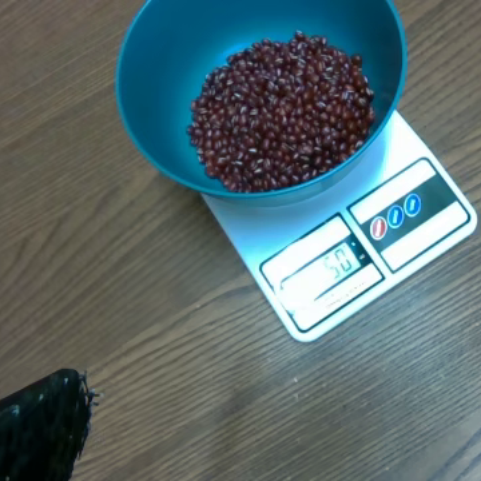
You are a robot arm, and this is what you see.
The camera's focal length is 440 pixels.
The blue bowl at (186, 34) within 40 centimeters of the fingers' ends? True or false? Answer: true
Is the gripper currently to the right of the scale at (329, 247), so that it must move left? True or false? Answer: false
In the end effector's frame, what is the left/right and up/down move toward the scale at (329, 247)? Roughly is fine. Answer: Aligning the claw with the scale at (329, 247) in the gripper frame takes 2 centimeters right and 6 centimeters down.
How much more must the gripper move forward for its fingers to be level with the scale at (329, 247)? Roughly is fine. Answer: In the pointing direction, the distance still to close between the jaws and the scale at (329, 247) is 20 centimeters.
